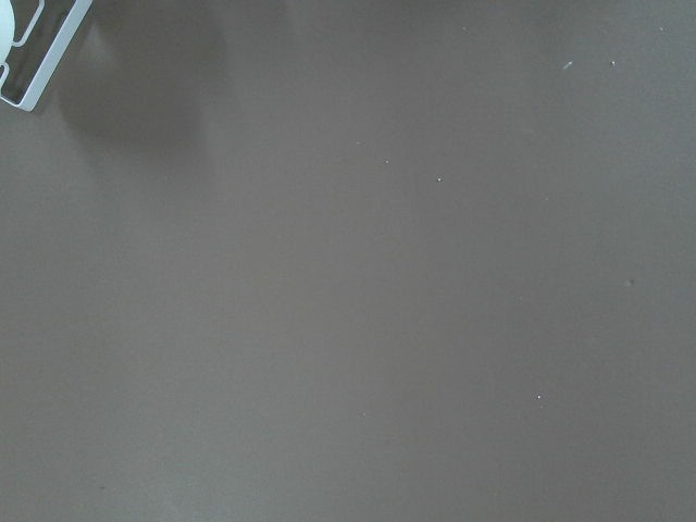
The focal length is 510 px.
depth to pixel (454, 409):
39 cm
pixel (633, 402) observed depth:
38 cm
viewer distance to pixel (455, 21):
38 cm
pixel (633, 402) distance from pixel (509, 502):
12 cm
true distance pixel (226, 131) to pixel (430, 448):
29 cm
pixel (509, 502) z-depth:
39 cm
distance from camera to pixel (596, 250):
38 cm
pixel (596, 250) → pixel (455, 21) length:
20 cm
